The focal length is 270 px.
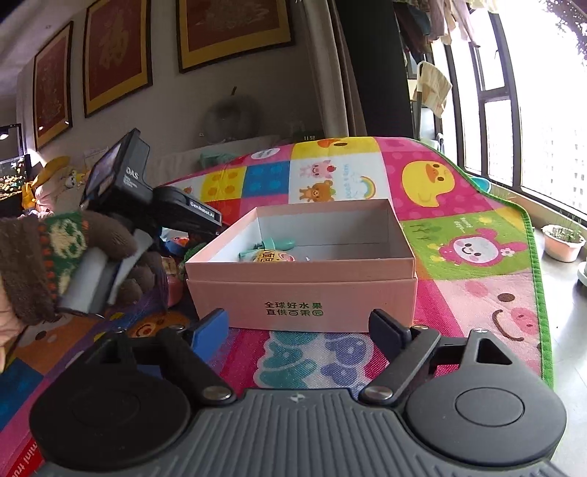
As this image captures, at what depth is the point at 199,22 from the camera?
1119 mm

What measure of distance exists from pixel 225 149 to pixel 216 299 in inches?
44.42

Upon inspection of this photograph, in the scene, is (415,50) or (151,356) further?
(415,50)

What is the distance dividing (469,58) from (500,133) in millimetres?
1009

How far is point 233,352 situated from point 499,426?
8.15 inches

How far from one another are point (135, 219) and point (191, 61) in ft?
5.025

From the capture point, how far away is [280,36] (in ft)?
3.715

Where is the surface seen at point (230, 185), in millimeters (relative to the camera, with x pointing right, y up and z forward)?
(-143, 133, 564)

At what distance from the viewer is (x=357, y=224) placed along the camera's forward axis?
1.229ft

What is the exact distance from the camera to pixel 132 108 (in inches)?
53.59

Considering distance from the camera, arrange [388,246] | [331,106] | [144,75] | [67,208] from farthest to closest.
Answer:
[67,208] → [144,75] → [331,106] → [388,246]

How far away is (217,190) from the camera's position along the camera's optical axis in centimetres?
56.3

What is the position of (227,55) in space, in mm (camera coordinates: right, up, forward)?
(-385, 1055, 1201)

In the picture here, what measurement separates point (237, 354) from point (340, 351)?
3.30 inches

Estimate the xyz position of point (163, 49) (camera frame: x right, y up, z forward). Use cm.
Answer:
(-82.1, 121.7, 120.4)

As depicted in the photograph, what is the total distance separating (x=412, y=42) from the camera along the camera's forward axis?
5.700ft

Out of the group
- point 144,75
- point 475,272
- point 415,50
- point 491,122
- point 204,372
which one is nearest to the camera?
point 204,372

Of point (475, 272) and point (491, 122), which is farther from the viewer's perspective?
point (491, 122)

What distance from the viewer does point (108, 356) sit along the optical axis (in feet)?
0.216

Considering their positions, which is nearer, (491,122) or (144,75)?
(144,75)

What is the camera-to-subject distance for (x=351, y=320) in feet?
0.694

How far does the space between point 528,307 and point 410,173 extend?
1.221 ft

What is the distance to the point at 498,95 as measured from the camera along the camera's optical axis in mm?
1818
